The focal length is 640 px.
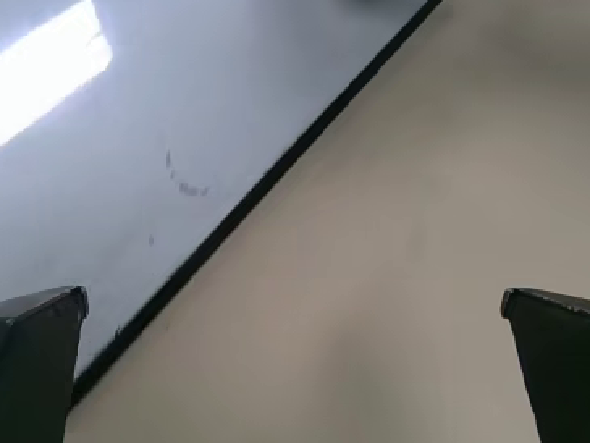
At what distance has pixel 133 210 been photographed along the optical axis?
6.75 inches

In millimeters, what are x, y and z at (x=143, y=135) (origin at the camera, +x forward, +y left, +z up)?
(177, 42, 24)

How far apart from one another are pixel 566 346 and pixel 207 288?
106 mm

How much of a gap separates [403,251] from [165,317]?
7.5cm

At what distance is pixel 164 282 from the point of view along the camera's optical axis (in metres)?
0.176

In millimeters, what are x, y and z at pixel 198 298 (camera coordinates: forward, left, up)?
(173, 27, -21)

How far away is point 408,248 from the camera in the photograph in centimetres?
19.8

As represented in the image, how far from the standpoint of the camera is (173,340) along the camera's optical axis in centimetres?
16.4

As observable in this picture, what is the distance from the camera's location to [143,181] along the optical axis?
0.175 meters

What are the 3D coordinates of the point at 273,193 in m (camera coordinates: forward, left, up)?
(0.200, 0.007, 0.009)

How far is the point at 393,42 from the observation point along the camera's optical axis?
264 mm

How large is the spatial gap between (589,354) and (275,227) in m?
0.119

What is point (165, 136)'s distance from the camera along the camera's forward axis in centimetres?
18.2

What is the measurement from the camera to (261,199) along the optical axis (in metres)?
0.203

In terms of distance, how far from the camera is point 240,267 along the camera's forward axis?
181 millimetres

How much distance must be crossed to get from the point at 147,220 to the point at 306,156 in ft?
0.203
